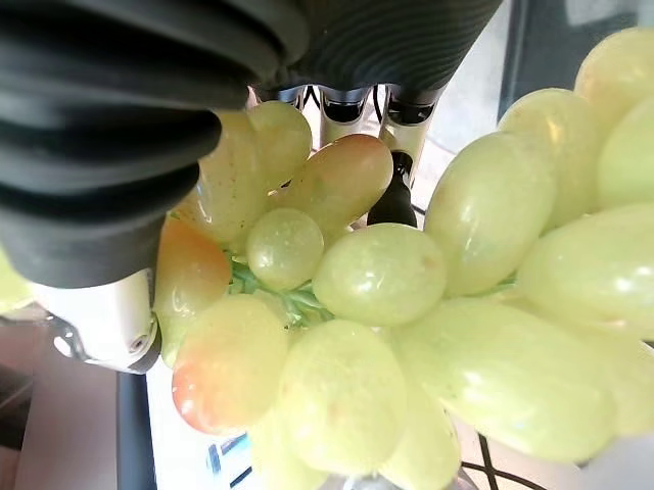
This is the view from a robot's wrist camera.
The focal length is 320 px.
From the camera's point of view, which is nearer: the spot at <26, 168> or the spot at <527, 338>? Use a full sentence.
Between the spot at <527, 338> and the spot at <26, 168>, the nearer to the camera turns out to be the spot at <26, 168>.
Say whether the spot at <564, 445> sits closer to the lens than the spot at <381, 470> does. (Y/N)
Y.
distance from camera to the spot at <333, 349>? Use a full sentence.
The distance between the lens and the spot at <333, 349> is 8.7 cm.
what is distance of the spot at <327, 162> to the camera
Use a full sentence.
The spot at <327, 162> appears at a camera distance of 10.3 cm.
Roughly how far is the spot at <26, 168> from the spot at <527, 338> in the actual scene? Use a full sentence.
The Euclidean distance from the spot at <26, 168> to the spot at <527, 338> measures 9.9 cm.
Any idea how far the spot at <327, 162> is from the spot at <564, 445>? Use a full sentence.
The straight-line distance between the spot at <327, 162> and the spot at <564, 445> is 9.2 cm.
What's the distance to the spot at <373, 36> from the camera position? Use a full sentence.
The spot at <373, 36> appears at a camera distance of 7.2 cm.
